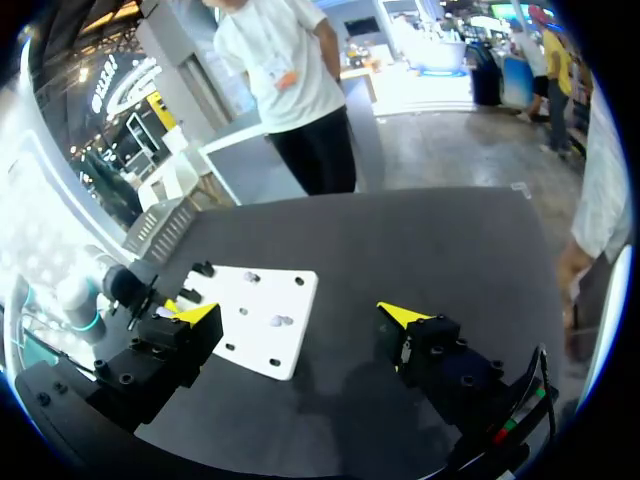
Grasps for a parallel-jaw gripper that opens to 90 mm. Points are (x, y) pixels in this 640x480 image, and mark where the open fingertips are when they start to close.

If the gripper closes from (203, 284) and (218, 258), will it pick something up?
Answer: Yes

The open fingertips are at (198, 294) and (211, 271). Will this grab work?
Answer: No

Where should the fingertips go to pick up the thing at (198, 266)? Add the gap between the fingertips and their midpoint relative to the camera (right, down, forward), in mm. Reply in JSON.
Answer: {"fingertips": [[200, 285], [212, 258]], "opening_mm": 66, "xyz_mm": [-203, 77, 387]}

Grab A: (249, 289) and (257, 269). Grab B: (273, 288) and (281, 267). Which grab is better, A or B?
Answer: A

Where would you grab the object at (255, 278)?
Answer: [[249, 288], [258, 270]]

